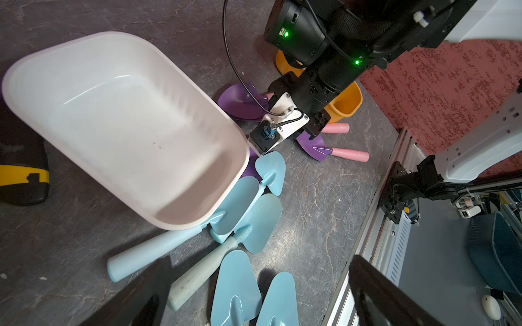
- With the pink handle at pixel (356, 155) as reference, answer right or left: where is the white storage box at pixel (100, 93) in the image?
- Left
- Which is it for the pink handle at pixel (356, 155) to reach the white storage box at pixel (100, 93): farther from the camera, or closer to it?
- Closer
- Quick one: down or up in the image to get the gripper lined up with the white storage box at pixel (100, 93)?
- Up
